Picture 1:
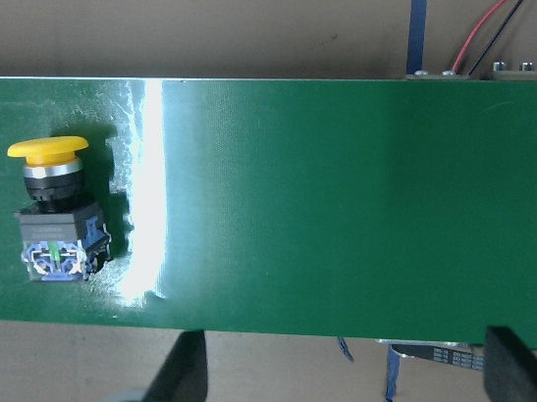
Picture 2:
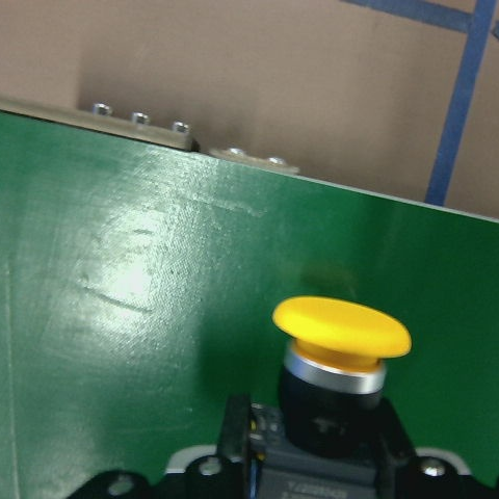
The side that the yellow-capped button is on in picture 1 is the left.
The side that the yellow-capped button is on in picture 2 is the right.
